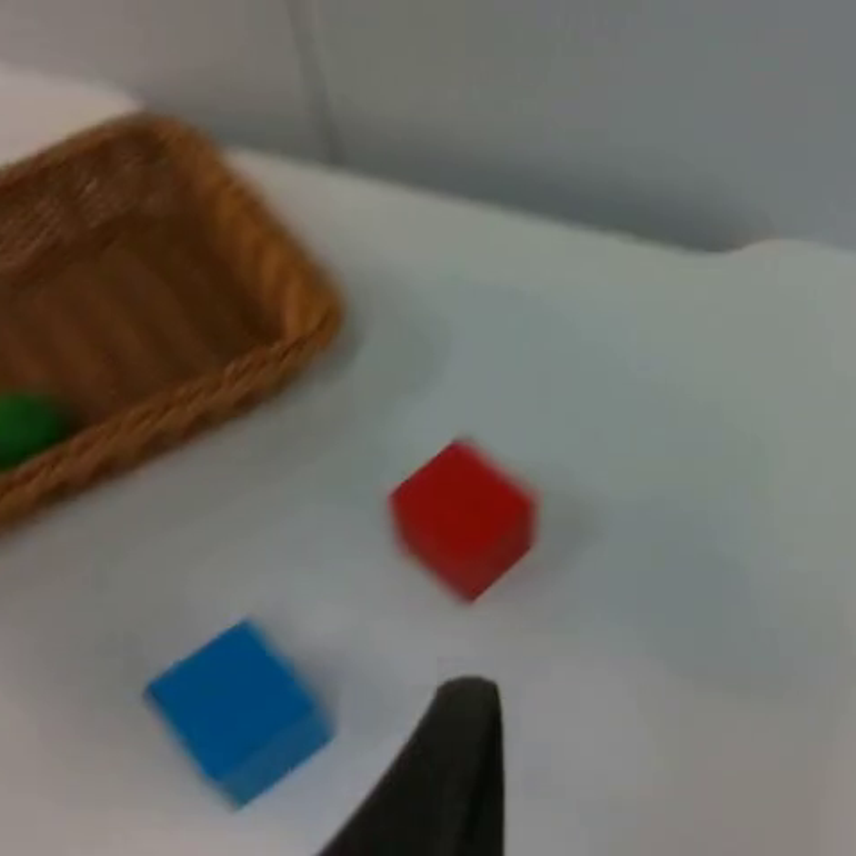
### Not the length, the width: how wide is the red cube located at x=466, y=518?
Close to 6.2 centimeters.

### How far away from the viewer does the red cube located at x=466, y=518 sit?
It's roughly 48.2 centimeters from the lens.

